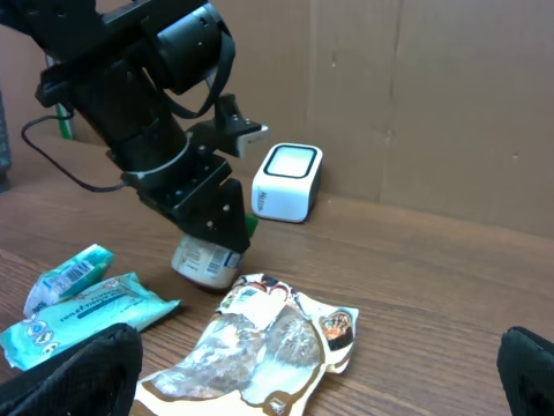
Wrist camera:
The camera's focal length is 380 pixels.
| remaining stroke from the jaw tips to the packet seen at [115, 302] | 203 mm. |
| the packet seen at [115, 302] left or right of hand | Left. |
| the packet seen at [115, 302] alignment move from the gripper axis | 192 mm to the left / 152 mm down. |
